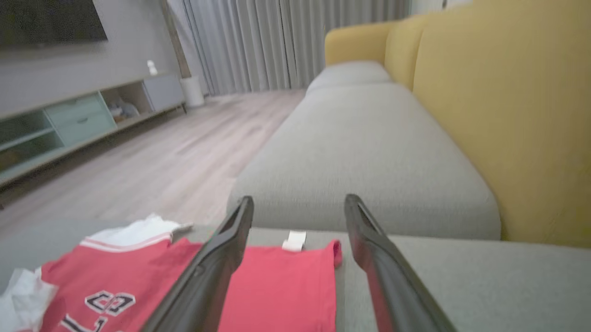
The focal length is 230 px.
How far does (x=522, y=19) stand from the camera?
40.0 centimetres

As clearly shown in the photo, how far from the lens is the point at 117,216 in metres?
1.07

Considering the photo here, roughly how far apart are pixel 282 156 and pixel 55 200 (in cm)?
158.6

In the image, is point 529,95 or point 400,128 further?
point 400,128

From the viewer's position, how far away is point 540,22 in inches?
13.83

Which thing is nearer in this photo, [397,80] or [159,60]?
[397,80]

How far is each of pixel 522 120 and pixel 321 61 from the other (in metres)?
3.15

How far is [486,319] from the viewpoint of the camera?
19.7 centimetres

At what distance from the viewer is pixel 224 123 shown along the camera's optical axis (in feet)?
7.20

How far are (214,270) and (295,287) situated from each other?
0.19 meters

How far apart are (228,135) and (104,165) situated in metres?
0.94

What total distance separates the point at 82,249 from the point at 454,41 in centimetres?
105.3

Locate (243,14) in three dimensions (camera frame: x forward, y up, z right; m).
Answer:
(3.004, 2.282, -0.701)

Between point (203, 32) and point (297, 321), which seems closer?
point (297, 321)

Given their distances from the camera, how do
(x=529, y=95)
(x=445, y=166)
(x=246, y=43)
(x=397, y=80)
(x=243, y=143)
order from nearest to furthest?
(x=529, y=95)
(x=445, y=166)
(x=397, y=80)
(x=243, y=143)
(x=246, y=43)

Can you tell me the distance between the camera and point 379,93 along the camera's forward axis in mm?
1006

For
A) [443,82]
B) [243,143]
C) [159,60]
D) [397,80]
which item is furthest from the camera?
[159,60]

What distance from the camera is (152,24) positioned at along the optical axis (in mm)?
2634

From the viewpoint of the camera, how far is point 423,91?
3.264 ft

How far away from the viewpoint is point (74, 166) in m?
1.75

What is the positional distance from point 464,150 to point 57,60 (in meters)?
2.85

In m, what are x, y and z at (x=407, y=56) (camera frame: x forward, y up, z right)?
(1.255, 0.721, 0.623)

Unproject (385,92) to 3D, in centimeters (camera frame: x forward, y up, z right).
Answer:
(101.6, 41.2, 40.4)
